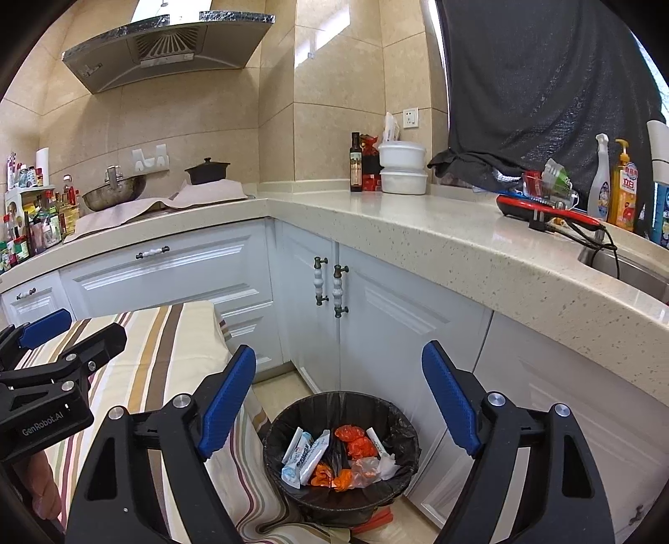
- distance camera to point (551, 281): 17 cm.
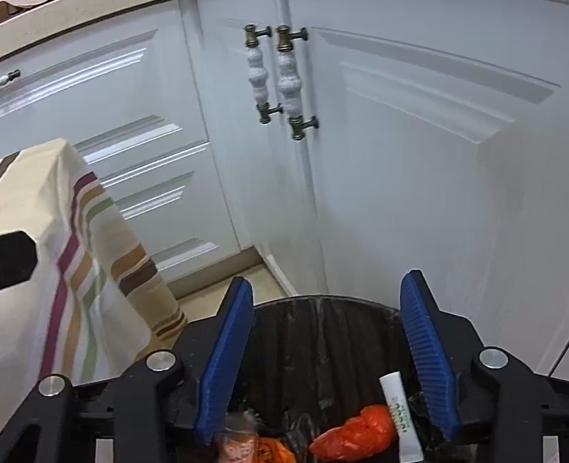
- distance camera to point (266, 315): 39 cm.
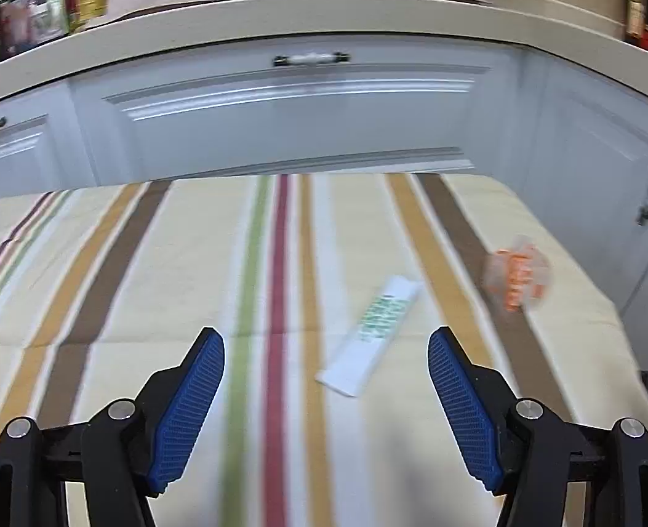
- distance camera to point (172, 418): 8 cm.
